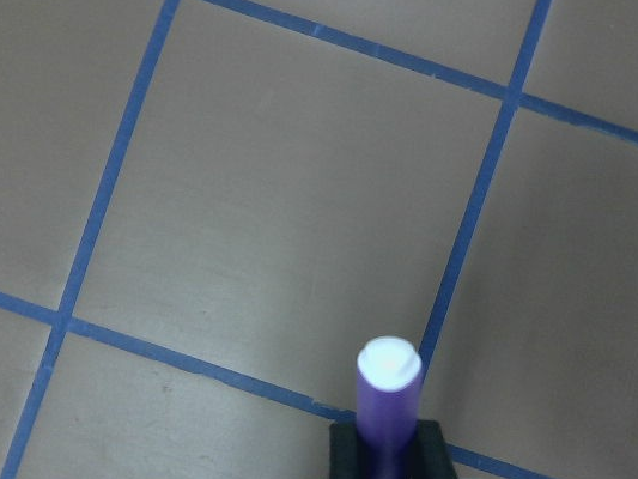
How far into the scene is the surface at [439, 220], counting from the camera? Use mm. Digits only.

374

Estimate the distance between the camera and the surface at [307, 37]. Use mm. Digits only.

385

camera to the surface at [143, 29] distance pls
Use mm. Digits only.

389

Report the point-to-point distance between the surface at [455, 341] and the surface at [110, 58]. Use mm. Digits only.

304

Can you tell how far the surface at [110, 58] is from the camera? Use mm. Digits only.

389

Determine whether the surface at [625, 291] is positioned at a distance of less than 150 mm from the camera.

no

